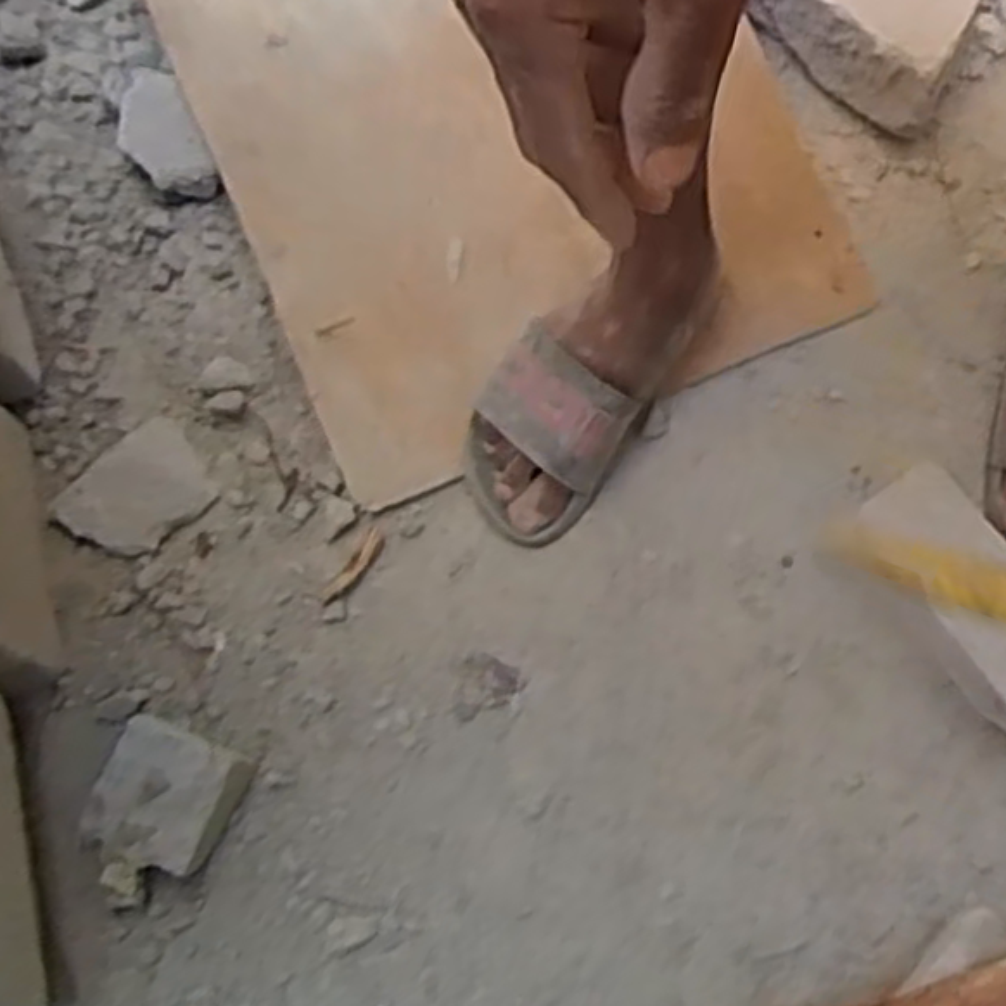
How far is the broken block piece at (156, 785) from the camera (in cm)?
73.5
